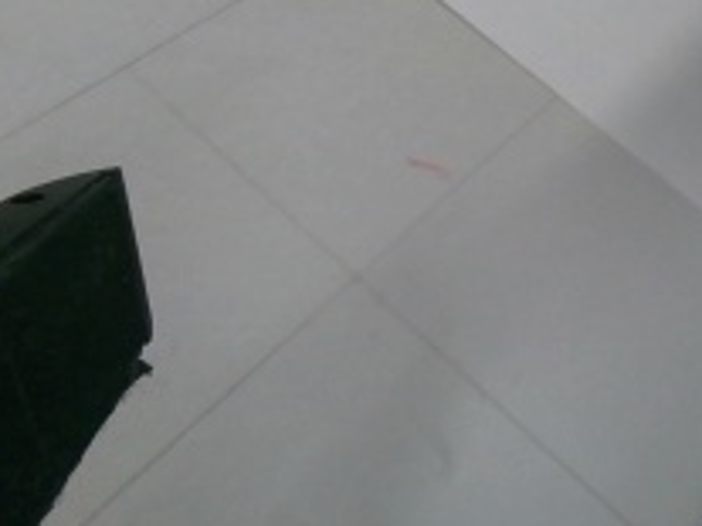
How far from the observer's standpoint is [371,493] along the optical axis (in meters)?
0.172

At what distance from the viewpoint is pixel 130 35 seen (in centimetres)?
22.6

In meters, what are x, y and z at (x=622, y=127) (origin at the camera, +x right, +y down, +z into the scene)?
(0.087, -0.044, 0.227)

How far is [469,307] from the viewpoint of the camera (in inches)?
7.68

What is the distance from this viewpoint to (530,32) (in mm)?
242

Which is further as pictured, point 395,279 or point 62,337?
point 395,279

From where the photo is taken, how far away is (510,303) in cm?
19.7

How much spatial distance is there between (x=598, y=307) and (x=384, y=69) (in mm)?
98

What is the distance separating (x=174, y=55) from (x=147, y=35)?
0.011 metres

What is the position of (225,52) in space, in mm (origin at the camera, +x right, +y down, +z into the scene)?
(-36, -63, 226)

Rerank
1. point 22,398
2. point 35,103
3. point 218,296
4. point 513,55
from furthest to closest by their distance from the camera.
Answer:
point 513,55 → point 35,103 → point 218,296 → point 22,398

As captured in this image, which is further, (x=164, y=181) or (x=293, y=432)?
(x=164, y=181)

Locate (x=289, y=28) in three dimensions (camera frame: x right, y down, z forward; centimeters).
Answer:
(-1.8, -7.2, 23.3)

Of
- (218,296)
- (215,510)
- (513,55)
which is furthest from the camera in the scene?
(513,55)

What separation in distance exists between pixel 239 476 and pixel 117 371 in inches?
3.63

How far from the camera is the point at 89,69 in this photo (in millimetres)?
220

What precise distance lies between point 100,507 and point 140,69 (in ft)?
0.397

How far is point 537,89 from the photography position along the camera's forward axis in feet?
0.757

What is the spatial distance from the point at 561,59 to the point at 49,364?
0.205 m

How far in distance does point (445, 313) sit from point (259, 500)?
0.065m

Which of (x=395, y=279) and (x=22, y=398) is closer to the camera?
(x=22, y=398)

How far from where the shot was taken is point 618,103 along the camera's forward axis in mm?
231

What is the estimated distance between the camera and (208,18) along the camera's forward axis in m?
0.232
